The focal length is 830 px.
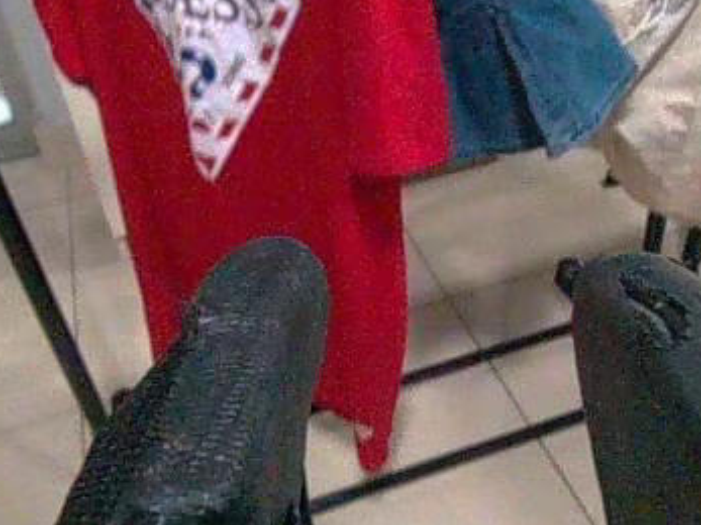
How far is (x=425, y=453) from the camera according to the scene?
1.017m

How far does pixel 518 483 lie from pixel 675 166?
16.76 inches

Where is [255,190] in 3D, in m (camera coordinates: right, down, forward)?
(-0.080, -0.061, 0.698)

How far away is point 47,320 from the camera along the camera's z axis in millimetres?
763

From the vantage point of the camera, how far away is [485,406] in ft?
3.481

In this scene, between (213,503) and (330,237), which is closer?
(213,503)

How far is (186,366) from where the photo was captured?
69 millimetres

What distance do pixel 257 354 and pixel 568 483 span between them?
961mm

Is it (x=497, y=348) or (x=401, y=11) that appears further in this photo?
(x=497, y=348)

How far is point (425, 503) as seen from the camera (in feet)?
3.164

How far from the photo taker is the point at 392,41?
50.8 centimetres

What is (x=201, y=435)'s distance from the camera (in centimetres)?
6.5

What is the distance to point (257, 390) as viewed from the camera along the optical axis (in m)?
0.069

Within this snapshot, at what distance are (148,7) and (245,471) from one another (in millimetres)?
632

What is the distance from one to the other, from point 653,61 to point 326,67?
31.2cm

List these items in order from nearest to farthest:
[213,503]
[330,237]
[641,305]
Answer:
[213,503] → [641,305] → [330,237]

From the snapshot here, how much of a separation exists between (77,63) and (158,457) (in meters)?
0.745

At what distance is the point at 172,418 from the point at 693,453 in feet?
0.137

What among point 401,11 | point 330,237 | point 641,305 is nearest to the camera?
point 641,305

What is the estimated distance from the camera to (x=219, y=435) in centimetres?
6.5

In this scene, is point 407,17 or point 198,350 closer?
point 198,350

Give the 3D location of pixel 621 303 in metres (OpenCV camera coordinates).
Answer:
(0.028, 0.004, 0.086)

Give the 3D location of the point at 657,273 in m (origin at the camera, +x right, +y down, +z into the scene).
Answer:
(0.033, 0.001, 0.088)
